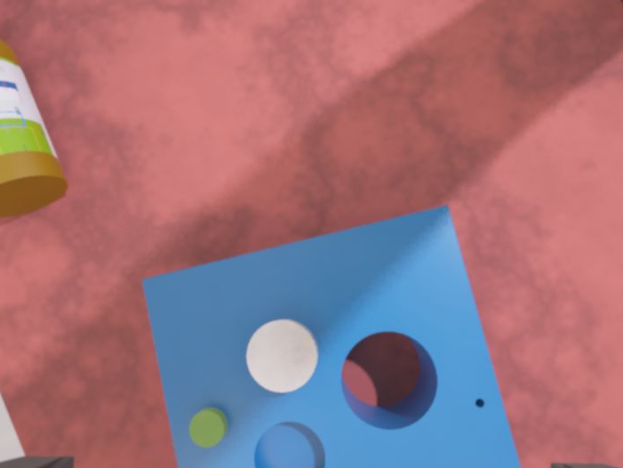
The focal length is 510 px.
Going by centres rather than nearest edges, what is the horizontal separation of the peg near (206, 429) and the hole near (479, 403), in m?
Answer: 0.124 m
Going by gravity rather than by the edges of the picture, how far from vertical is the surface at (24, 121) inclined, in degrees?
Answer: 26 deg
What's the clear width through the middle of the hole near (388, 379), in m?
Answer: 0.044 m
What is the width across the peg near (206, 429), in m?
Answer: 0.016 m
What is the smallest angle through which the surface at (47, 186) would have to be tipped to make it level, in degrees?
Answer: 90 deg
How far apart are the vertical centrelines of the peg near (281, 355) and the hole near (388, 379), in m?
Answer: 0.050 m
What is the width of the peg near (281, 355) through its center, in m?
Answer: 0.031 m
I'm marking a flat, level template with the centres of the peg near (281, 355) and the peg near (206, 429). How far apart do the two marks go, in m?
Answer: 0.048 m
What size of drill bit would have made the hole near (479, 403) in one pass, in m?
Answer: 0.004 m
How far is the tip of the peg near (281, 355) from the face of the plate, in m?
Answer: 0.013 m
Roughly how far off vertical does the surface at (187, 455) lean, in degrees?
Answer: 90 deg
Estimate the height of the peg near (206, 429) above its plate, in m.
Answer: 0.008 m
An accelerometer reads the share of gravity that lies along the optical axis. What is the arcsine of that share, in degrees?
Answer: 82 deg
